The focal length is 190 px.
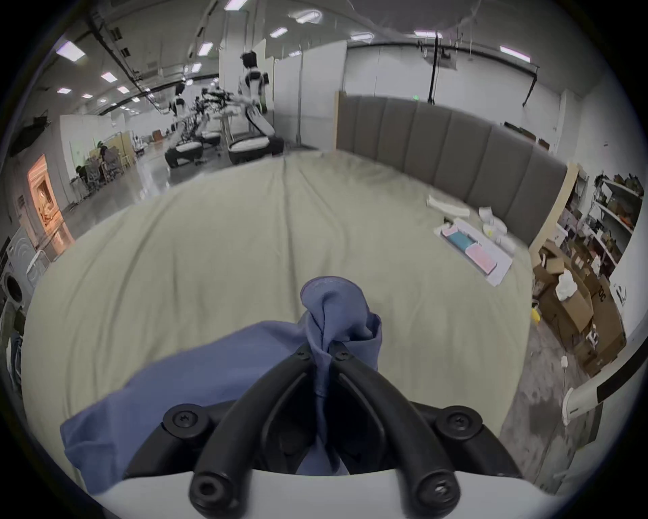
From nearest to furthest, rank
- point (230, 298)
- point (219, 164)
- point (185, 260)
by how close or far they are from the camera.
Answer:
point (230, 298) < point (185, 260) < point (219, 164)

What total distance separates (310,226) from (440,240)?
0.311 meters

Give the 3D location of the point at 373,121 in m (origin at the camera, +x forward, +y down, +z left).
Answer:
(0.750, -0.671, -0.237)

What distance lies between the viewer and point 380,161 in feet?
2.743

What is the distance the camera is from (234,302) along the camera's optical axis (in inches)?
10.07

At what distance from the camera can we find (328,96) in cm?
203.4

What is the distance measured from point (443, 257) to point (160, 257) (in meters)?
0.607

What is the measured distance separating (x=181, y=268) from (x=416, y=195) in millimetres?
697

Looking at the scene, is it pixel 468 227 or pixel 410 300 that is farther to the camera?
pixel 468 227

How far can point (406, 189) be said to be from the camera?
2.025ft

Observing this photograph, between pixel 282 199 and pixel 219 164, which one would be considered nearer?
pixel 282 199

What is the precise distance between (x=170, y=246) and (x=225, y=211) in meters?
0.170

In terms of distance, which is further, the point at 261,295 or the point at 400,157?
the point at 400,157

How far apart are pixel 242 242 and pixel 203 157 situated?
374.6 centimetres

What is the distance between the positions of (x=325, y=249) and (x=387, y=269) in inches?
4.69

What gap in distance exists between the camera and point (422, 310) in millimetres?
264

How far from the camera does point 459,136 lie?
490mm

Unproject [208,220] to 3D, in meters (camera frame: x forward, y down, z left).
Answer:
(0.416, -0.100, 0.288)

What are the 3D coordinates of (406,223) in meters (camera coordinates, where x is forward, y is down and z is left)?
(0.446, -0.093, -0.206)

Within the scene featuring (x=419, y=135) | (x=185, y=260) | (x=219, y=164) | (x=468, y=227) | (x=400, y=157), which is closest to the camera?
(x=185, y=260)

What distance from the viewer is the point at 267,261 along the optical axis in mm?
323

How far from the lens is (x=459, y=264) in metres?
0.349

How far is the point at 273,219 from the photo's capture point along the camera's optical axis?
1.379 ft
